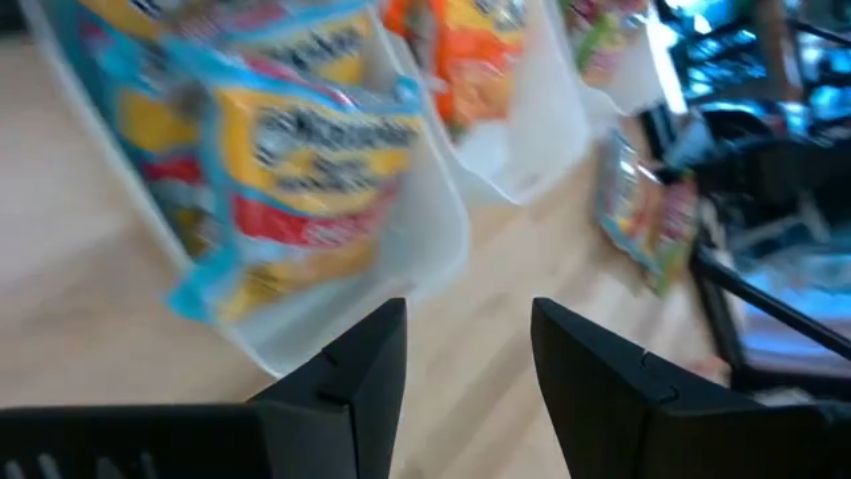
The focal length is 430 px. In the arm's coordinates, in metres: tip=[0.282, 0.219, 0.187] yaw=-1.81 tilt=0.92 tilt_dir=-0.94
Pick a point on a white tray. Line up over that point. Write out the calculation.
White tray: at (282, 334)
Spot straight below the gripper: (240, 352)
Offset right in the image: about 0.022 m
Offset up in the image: about 0.012 m
Image right, in the arm's axes = (cos(yaw), sin(yaw)) = (cos(-1.81), sin(-1.81)) = (-0.237, -0.972)
Image up, in the arm's axes = (-sin(yaw), cos(yaw)) = (0.972, -0.237)
Move = offset right * image right + offset up * image up = 0.022 * (-0.237, -0.972) + 0.012 * (0.972, -0.237) = (0.006, -0.024) m
Goal = tip + move = (0.282, 0.219) + (0.006, -0.024) = (0.288, 0.195) m
Distance to move = sqrt(0.006^2 + (-0.024)^2) = 0.025 m
Lined up before moving (within 0.02 m)? 0.025 >= 0.02, so no
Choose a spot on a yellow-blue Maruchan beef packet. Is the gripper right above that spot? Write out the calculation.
Yellow-blue Maruchan beef packet: at (309, 140)
Spot straight below the gripper: (240, 352)
Offset right in the image: about -0.015 m (measured parallel to the ground, though from here the point appears right of the landing spot)
Offset up in the image: about 0.080 m
Image right, in the arm's axes = (cos(yaw), sin(yaw)) = (cos(-1.81), sin(-1.81)) = (-0.237, -0.972)
Image up, in the arm's axes = (-sin(yaw), cos(yaw)) = (0.972, -0.237)
Move = offset right * image right + offset up * image up = -0.015 * (-0.237, -0.972) + 0.080 * (0.972, -0.237) = (0.081, -0.004) m
Goal = tip + move = (0.282, 0.219) + (0.081, -0.004) = (0.363, 0.215) m
Distance to move = sqrt(0.081^2 + (-0.004)^2) = 0.081 m
Lined up (within 0.02 m)? 0.081 >= 0.02, so no
